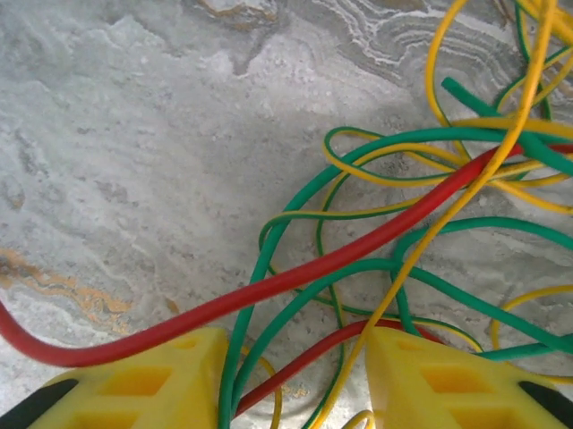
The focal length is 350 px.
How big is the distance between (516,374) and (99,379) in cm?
7.7

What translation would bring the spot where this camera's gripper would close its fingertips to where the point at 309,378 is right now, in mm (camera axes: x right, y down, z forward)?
(4, 11, 6)

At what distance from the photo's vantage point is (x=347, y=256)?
0.065 metres

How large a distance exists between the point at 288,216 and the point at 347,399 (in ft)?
0.186

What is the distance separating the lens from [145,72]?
0.083 meters

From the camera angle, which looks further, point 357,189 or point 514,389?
point 357,189

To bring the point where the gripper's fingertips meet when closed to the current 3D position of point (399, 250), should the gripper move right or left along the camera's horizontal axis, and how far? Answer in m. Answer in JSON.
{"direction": "right", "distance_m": 0.028}

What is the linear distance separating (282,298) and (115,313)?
44mm

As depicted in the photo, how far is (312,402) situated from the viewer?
0.100 meters

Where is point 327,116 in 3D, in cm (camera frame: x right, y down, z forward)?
(0.9, -2.5, 8.9)

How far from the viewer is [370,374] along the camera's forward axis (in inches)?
3.26

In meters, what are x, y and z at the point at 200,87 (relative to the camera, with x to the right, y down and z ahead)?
(-0.022, -0.031, 0.085)

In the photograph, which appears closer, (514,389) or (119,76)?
(514,389)

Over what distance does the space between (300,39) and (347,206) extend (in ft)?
0.141

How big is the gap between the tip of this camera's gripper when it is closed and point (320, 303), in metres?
0.013

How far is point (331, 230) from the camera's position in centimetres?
9.3

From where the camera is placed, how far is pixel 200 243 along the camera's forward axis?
90mm

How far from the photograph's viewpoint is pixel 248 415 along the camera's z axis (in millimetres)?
99

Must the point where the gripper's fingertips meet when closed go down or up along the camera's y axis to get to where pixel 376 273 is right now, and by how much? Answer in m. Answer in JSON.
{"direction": "up", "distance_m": 0.019}

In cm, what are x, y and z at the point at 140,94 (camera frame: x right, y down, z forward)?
(-3.6, -2.9, 8.4)

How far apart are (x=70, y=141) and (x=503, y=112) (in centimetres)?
11.0

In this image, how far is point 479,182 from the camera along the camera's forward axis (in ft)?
0.250

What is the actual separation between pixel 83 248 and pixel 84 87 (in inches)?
1.55

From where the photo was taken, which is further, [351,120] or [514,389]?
[351,120]

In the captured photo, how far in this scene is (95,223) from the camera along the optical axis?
0.087 meters
